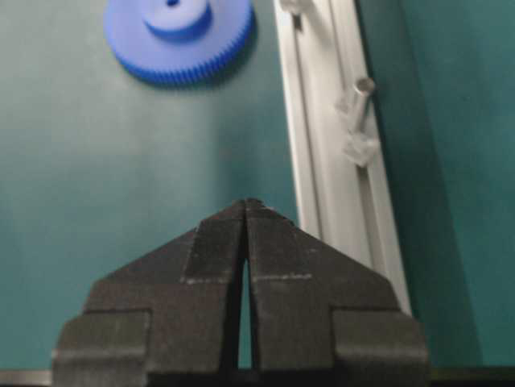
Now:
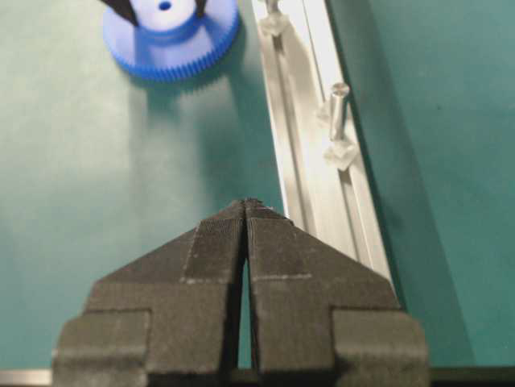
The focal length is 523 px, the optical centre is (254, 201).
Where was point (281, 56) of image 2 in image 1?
[298, 34]
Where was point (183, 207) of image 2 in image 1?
[192, 195]
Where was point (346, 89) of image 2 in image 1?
[370, 84]
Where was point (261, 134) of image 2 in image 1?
[275, 118]
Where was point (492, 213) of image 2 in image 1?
[513, 214]
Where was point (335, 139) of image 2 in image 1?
[354, 131]
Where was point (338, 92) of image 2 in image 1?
[361, 88]
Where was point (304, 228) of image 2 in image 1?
[316, 223]
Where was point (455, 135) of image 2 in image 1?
[480, 129]
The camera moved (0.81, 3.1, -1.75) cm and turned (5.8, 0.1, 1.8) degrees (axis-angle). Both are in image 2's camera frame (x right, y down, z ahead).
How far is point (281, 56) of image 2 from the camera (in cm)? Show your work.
In image 1: (298, 34)
Lens distortion: small
With the camera's turn undone = (298, 34) rotated by (-5.8, -0.1, -1.8) degrees = (292, 89)
Disparity in y = 89 − 56 = 33 px
Pixels from centre = 89 − 201 = -112 px
Depth = (focal length × move down − pixels from centre × move ahead) / disparity = (523 × 3.1 − (-112) × (-1.75)) / 33 = (1621.3 − 196) / 33 = 1425.3 / 33 = 43.2 cm
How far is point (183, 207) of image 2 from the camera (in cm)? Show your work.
In image 1: (192, 195)
Lens distortion: small
With the camera's turn undone = (192, 195) rotated by (-5.8, -0.1, -1.8) degrees = (191, 250)
Disparity in y = 250 − 207 = 43 px
Pixels from centre = 250 − 201 = 49 px
Depth = (focal length × move down − pixels from centre × move ahead) / disparity = (523 × 3.1 − 49 × (-1.75)) / 43 = (1621.3 − (-85.75)) / 43 = 1707.05 / 43 = 39.7 cm
